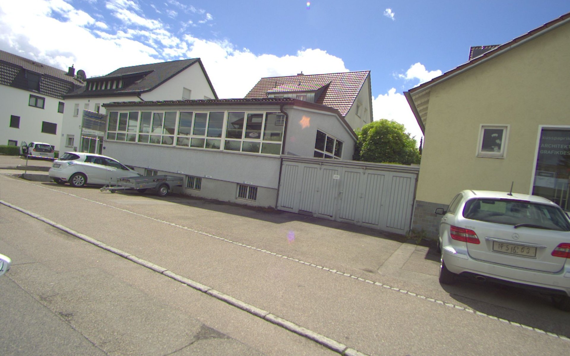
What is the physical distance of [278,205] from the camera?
11822mm

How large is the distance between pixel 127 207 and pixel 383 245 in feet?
24.8

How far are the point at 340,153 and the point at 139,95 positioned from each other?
62.3 feet

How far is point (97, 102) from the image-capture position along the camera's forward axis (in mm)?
29685

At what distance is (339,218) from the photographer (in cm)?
1053

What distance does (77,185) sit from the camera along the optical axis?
12.9 m

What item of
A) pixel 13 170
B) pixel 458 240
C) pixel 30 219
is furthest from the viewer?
pixel 13 170

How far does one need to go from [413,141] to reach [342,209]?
1033 cm

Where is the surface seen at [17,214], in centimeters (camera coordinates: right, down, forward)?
(-637, 66, 696)

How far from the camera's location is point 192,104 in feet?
47.8

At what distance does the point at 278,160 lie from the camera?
12.3 metres

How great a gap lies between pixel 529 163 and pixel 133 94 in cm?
2823

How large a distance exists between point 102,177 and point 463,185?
14819 millimetres

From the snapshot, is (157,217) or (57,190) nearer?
(157,217)

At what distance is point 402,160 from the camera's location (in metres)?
17.5

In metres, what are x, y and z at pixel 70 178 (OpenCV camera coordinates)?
(-9.33, -0.31, 12.66)

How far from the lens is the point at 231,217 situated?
950cm

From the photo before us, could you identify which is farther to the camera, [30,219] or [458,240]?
[30,219]

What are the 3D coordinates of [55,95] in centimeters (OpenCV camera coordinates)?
(-2942, -1116, 3736)

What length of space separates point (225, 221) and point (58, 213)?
414 cm

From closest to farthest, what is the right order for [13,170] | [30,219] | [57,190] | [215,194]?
1. [30,219]
2. [57,190]
3. [215,194]
4. [13,170]

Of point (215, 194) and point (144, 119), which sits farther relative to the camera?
point (144, 119)

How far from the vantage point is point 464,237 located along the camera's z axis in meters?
4.47
